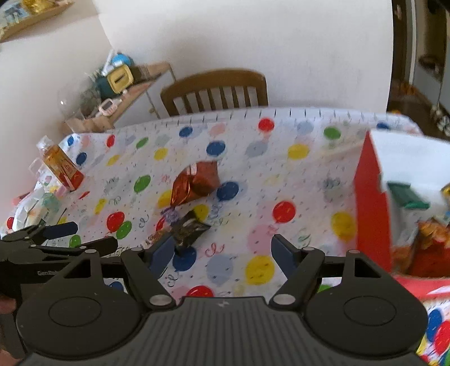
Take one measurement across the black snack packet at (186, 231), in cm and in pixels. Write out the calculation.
True size ~ 4.2 cm
Endpoints: (176, 221), (195, 240)
Size in the image = sqrt((195 - 176)**2 + (240 - 221)**2) = 27 px
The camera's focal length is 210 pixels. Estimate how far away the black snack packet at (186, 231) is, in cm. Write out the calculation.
Distance = focal length * true size / size in the image = 210 * 4.2 / 27 = 32.7 cm
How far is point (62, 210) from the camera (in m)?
0.46
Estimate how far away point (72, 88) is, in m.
0.72
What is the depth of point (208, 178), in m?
0.34
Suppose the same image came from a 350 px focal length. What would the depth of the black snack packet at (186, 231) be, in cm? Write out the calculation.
Distance = focal length * true size / size in the image = 350 * 4.2 / 27 = 54.4 cm
